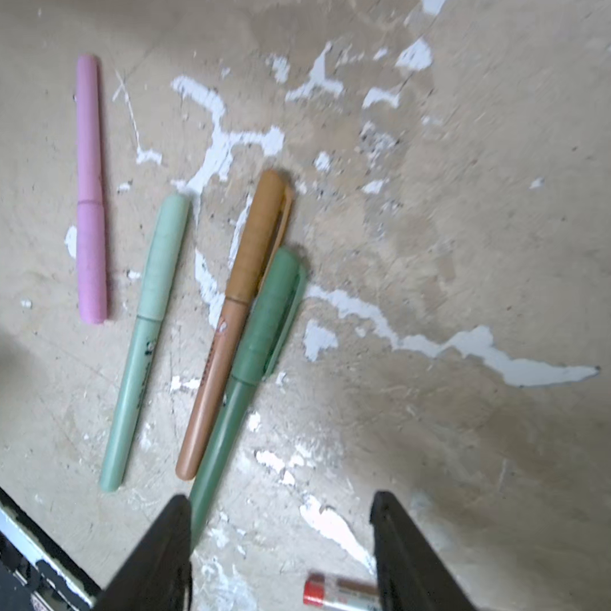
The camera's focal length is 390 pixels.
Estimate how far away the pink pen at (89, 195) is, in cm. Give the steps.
Real span: about 13.7 cm
Opposite edges: (83, 55), (95, 324)
Apparent span = sqrt((95 - 83)^2 + (324 - 55)^2) = 269 px
Depth = focal length * real span / apparent span = 390 * 13.7 / 269 = 19.9 cm
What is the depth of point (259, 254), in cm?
17.3
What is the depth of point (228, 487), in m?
0.178
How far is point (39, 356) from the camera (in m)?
0.208
